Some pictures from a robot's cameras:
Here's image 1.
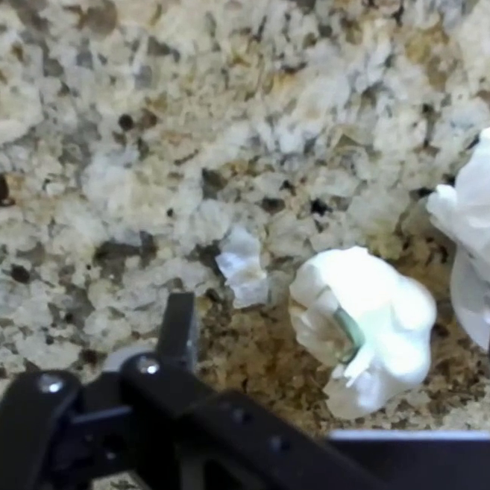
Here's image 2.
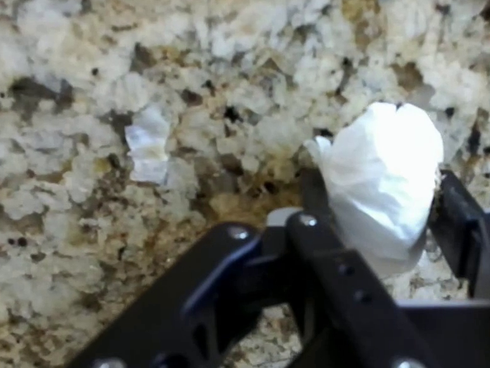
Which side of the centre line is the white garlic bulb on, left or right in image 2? Right.
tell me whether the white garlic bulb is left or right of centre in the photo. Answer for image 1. Right.
